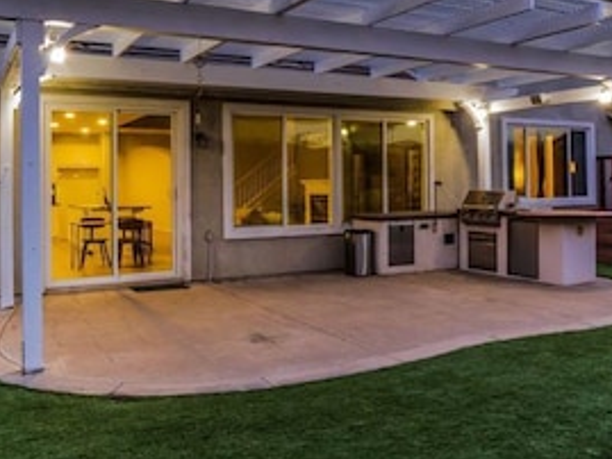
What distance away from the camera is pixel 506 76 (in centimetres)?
917

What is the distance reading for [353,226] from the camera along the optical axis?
974 cm

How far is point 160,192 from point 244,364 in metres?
4.65

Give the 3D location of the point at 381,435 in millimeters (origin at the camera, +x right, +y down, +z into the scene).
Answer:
(427, 1153, 3719)

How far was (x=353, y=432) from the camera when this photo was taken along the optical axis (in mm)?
3754

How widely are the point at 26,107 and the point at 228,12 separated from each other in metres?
1.99

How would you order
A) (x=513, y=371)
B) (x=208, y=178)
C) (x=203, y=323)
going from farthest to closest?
1. (x=208, y=178)
2. (x=203, y=323)
3. (x=513, y=371)

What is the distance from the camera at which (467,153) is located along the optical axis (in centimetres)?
1119

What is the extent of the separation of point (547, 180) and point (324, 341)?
797 centimetres

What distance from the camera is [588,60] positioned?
804cm

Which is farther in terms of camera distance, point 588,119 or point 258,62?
point 588,119

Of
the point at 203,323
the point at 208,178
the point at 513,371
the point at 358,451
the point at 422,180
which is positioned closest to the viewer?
the point at 358,451

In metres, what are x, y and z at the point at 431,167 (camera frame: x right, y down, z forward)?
(2.12, -1.08, 10.81)

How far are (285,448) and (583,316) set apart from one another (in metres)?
4.36

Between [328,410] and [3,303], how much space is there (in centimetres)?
499

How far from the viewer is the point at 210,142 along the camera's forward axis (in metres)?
9.02

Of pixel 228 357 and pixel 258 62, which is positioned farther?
pixel 258 62

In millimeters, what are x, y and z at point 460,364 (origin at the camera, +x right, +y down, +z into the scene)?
(1198, 1031, 5042)

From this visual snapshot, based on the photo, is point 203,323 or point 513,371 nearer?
point 513,371

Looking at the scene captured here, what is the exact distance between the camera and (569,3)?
5.94 m

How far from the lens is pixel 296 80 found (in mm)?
8583

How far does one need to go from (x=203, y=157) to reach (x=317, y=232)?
6.90ft

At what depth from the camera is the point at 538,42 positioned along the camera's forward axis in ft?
23.9
